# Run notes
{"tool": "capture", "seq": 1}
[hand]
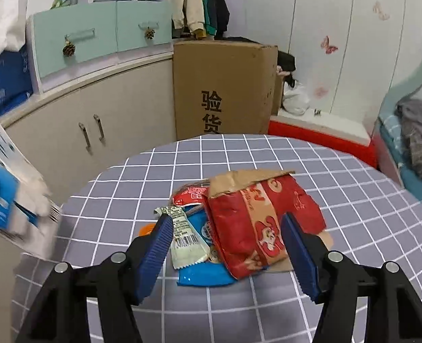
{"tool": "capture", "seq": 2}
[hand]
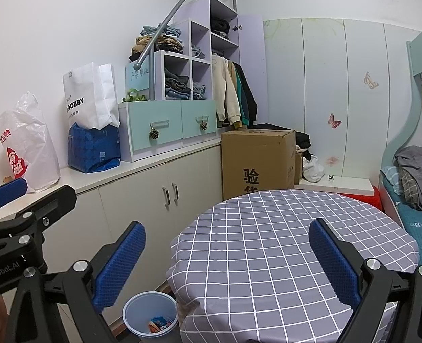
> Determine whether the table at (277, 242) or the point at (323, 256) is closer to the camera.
The point at (323, 256)
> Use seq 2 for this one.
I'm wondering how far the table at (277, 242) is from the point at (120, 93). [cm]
126.4 cm
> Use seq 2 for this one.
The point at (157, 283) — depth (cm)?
102.3 cm
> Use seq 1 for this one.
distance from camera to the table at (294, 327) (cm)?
12.4 cm
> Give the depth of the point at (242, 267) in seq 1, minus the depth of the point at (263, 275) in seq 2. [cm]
-19.1 cm
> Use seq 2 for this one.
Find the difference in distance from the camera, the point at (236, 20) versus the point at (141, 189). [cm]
73.6 cm
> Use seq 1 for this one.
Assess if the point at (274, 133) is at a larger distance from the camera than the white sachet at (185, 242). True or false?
True
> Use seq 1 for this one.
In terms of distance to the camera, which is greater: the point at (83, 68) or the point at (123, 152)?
The point at (123, 152)
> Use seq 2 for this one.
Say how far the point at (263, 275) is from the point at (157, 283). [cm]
90.1 cm
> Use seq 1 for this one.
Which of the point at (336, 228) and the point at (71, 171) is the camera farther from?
The point at (71, 171)
